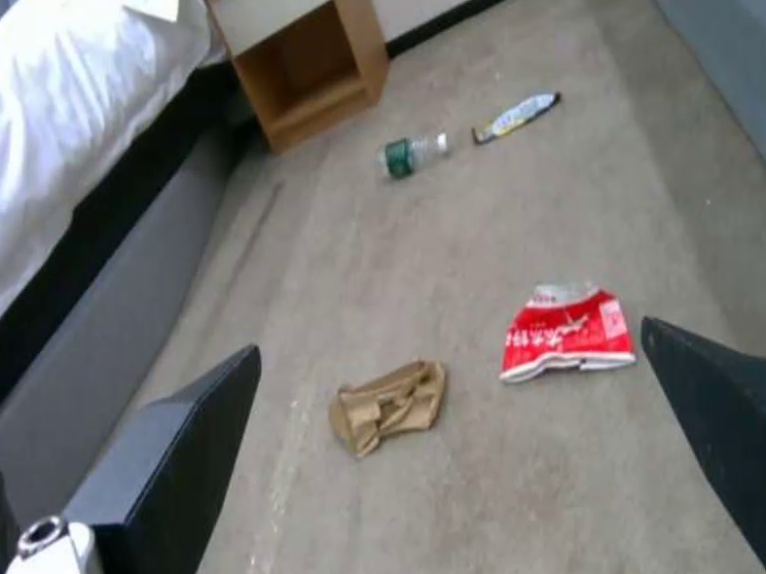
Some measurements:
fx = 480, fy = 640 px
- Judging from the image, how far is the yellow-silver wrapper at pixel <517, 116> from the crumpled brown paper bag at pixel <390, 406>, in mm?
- approx 631 mm
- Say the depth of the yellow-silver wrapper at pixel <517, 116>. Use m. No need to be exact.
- Close to 1.07 m.
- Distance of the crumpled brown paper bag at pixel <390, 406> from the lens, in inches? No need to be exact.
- That's 26 in.
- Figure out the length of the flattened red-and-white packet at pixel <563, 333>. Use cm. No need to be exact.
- It's 15 cm long.
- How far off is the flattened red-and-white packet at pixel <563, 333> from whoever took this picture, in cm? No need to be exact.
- 62 cm.
